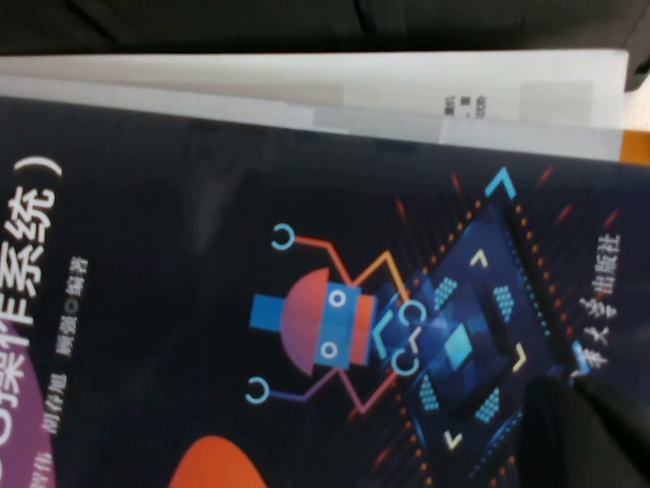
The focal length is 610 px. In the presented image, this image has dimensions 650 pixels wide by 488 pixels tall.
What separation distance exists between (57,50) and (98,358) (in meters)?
0.108

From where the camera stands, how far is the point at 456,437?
14.1cm

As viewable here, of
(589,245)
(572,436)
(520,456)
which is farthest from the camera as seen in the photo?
(589,245)

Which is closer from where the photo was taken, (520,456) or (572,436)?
(572,436)

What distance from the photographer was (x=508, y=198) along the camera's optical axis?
0.144m

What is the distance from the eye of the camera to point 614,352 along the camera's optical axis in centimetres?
13.6

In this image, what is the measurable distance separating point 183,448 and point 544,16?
147 millimetres

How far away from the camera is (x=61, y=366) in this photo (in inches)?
6.49

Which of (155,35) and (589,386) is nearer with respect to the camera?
(589,386)

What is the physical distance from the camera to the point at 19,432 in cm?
16.5

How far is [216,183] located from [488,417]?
88 millimetres

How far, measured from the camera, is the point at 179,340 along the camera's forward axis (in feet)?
0.520

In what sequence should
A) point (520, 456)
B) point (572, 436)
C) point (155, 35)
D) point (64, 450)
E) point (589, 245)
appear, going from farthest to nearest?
point (155, 35) → point (64, 450) → point (589, 245) → point (520, 456) → point (572, 436)

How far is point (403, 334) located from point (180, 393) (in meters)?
0.059

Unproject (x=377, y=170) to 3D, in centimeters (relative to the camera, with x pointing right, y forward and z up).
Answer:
(1.3, 15.2, 2.2)

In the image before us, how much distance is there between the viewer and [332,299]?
151 mm

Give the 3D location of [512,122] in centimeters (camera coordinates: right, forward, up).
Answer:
(4.9, 16.0, 3.5)

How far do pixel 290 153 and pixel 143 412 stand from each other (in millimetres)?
76

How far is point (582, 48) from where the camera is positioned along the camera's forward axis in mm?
177

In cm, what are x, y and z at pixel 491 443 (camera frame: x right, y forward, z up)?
(3.8, 14.0, -4.2)

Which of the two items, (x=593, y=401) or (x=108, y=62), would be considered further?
(x=108, y=62)

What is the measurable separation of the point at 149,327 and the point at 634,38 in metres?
0.155

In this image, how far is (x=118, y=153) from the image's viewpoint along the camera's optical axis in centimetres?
16.8
